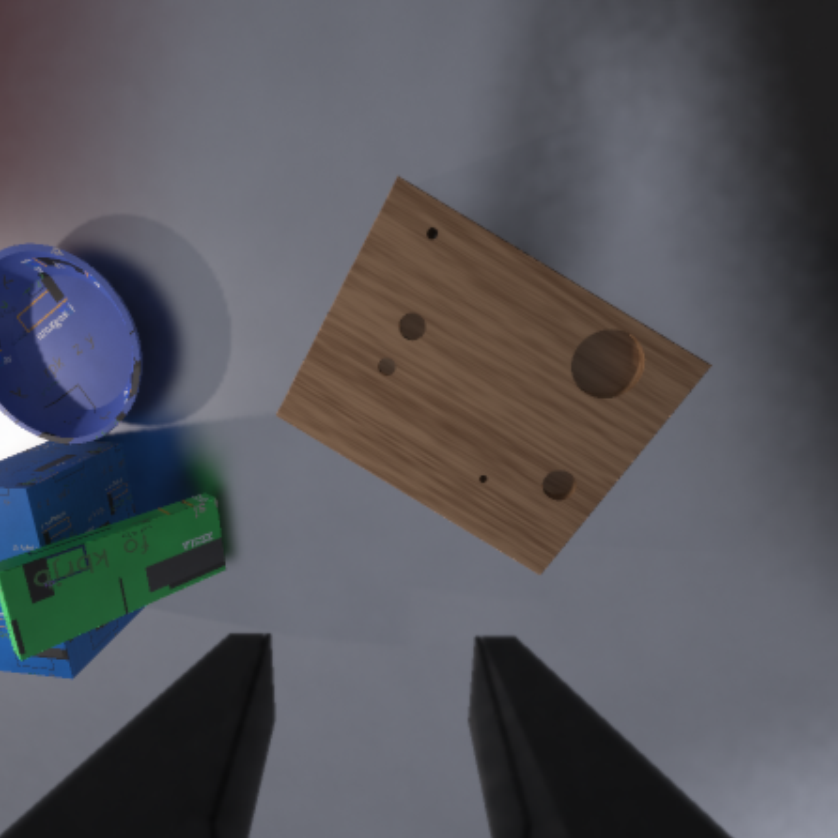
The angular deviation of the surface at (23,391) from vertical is 40°.
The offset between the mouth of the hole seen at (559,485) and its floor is 8 mm.
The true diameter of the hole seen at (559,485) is 16 mm.
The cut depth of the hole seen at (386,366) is 3 mm.
